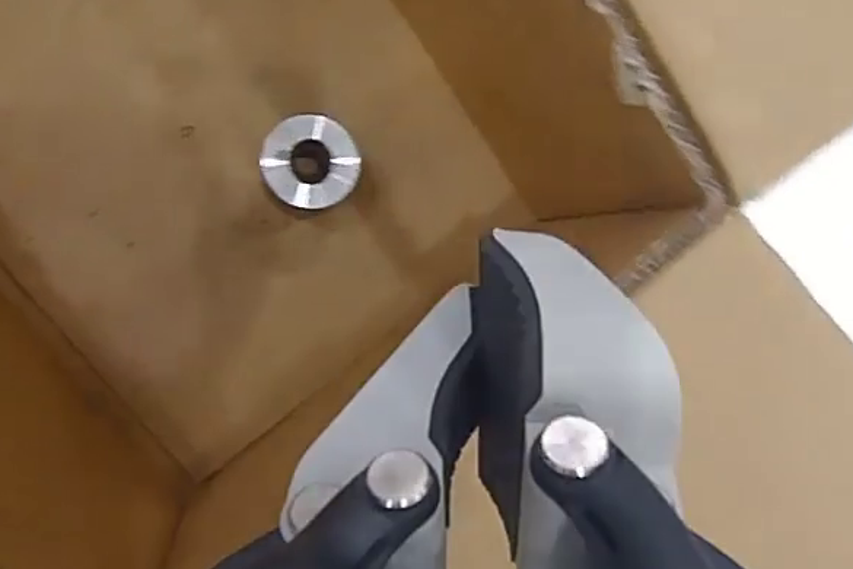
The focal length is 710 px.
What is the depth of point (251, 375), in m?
0.329
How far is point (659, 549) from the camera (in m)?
0.073
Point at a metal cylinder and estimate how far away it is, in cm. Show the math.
Pixel: (311, 156)
Endpoints: (275, 127), (345, 197)
Size in the image = √((345 − 275)² + (197 − 127)²) = 99 px
True size ≈ 4.5 cm
Depth = focal length × true size / size in the image = 710 × 4.5 / 99 = 32.3 cm
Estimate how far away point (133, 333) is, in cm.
31.2
